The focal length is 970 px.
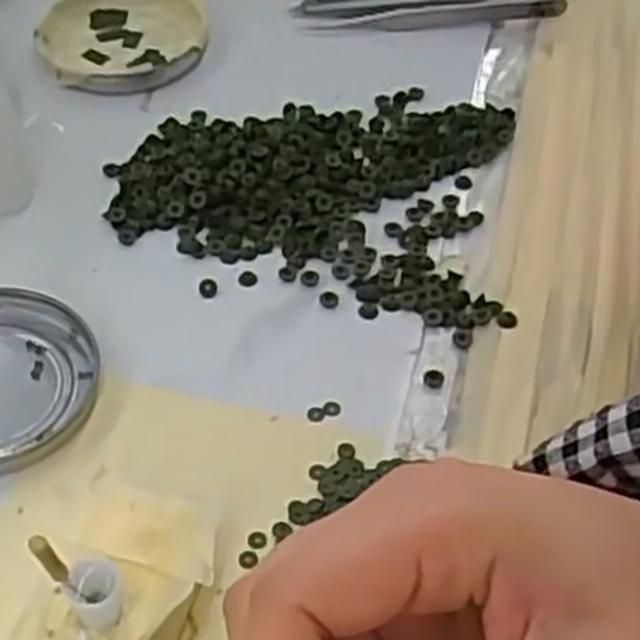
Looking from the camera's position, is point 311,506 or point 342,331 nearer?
point 311,506

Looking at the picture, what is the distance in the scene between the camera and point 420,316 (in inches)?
14.41

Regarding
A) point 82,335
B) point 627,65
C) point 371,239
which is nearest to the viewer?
point 82,335

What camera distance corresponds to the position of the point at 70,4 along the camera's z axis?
0.50 meters

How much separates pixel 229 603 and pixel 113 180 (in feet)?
0.81

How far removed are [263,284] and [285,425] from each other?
6.9 cm

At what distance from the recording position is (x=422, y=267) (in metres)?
0.38

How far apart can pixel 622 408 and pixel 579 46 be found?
270 millimetres

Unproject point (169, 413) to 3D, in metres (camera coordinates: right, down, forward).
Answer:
(-0.051, 0.032, 0.326)

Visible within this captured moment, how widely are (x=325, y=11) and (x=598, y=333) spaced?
0.782ft

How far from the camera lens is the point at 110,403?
326 millimetres

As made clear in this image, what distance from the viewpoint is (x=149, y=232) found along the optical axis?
0.39 m

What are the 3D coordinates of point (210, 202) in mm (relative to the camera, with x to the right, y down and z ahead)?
(-44, -46, 395)

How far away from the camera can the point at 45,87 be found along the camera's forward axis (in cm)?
44.6

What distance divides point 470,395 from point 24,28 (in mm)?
330

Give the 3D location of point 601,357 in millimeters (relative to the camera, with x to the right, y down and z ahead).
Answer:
(98, 14, 353)

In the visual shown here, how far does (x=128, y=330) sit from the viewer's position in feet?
1.17

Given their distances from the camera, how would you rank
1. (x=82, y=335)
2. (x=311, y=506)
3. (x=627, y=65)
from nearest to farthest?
(x=311, y=506) < (x=82, y=335) < (x=627, y=65)

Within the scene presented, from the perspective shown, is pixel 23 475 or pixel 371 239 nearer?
pixel 23 475

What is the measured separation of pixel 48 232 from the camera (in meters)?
0.39

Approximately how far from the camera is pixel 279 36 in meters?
0.50

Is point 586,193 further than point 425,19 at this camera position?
No

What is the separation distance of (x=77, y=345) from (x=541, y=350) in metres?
0.16
